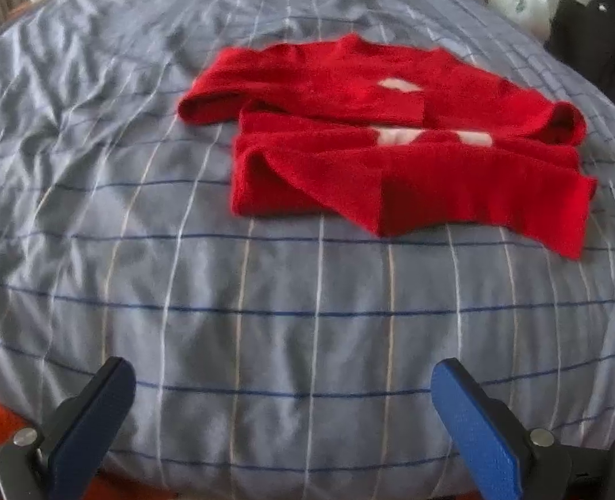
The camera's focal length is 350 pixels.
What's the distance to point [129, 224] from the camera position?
About 24 centimeters.
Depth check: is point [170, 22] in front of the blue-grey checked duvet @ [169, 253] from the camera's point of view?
No.
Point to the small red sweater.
[400, 137]
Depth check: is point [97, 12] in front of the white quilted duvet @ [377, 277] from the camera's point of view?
White quilted duvet not visible.
